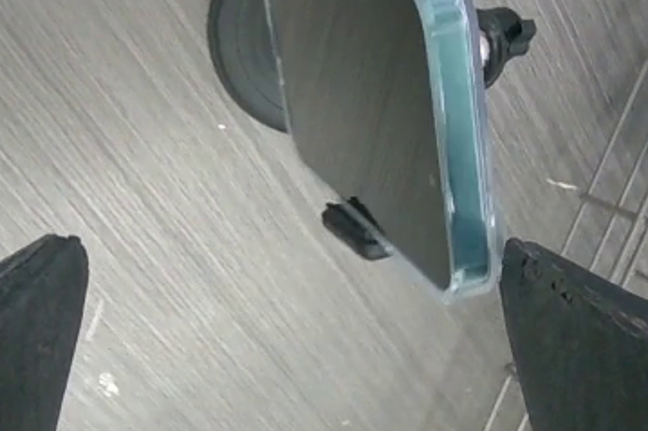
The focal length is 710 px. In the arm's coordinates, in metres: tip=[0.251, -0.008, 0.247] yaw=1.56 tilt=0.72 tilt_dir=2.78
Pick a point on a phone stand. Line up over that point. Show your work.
Phone stand: at (244, 33)
Where the gripper would land: (164, 116)
Offset right in the image ≈ 0.041 m
Offset up in the image ≈ 0.042 m
Image right, in the arm's axes = (cos(yaw), sin(yaw)) = (cos(1.56), sin(1.56)) = (0.011, 1.000)
Image up, in the arm's axes = (-sin(yaw), cos(yaw)) = (-1.000, 0.011)
Move = offset right × image right + offset up × image up = 0.041 × (0.011, 1.000) + 0.042 × (-1.000, 0.011) = (-0.042, 0.041) m
New position = tip + move = (0.251, -0.008) + (-0.042, 0.041) = (0.209, 0.033) m
Distance to move = √((-0.042)² + 0.041²) = 0.059 m
Lined up to begin with (within 0.02 m)? 0.059 ≥ 0.02, so no
